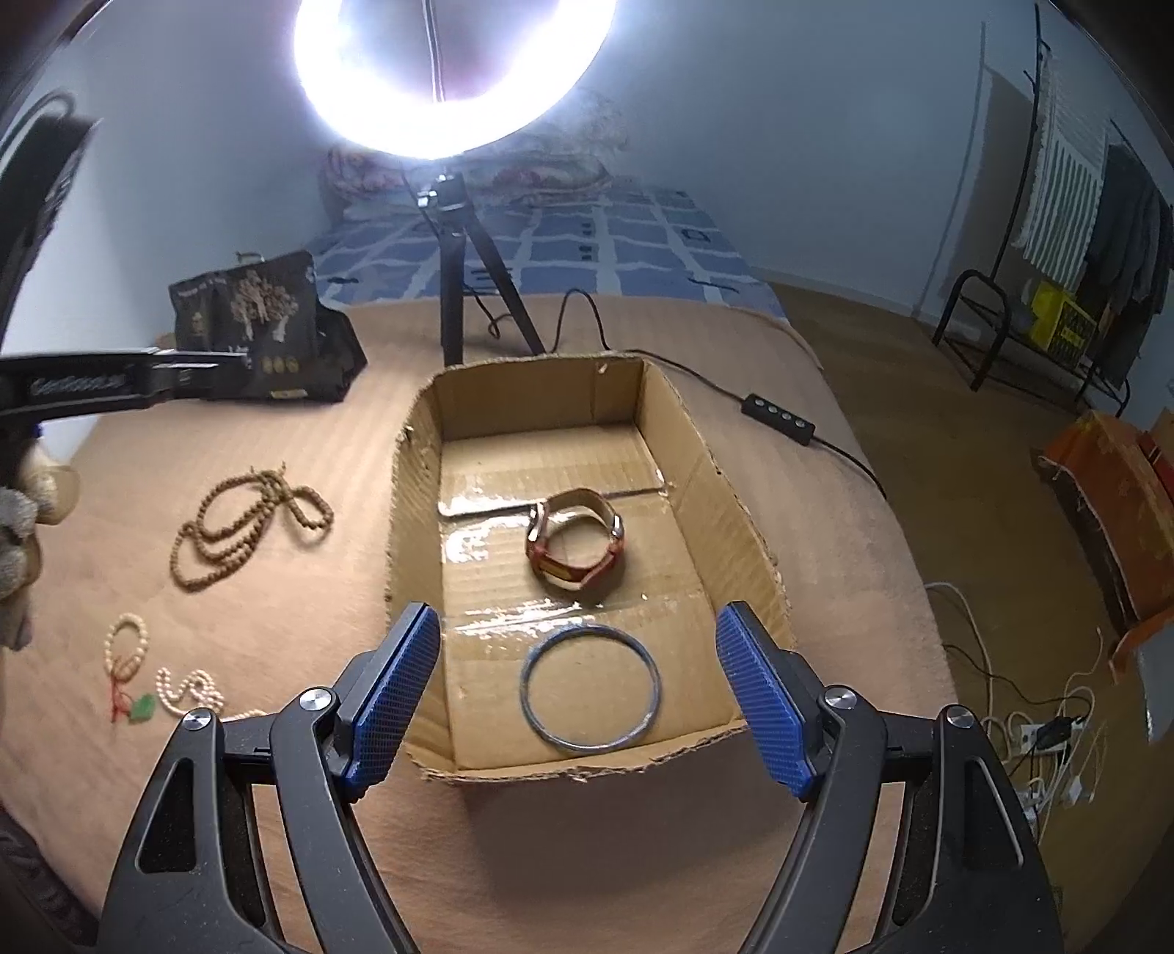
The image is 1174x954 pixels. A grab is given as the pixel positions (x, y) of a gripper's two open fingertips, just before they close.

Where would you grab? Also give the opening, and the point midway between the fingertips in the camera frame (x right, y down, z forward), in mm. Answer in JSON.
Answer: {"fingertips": [[765, 440], [787, 405]], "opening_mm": 66, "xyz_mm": [175, -58, 370]}

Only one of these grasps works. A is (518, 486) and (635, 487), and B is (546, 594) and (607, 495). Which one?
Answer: B

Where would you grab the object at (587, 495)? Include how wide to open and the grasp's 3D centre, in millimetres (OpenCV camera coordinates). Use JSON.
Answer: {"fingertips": [[511, 538], [639, 542]], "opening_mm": 77, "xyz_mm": [-2, 31, 269]}

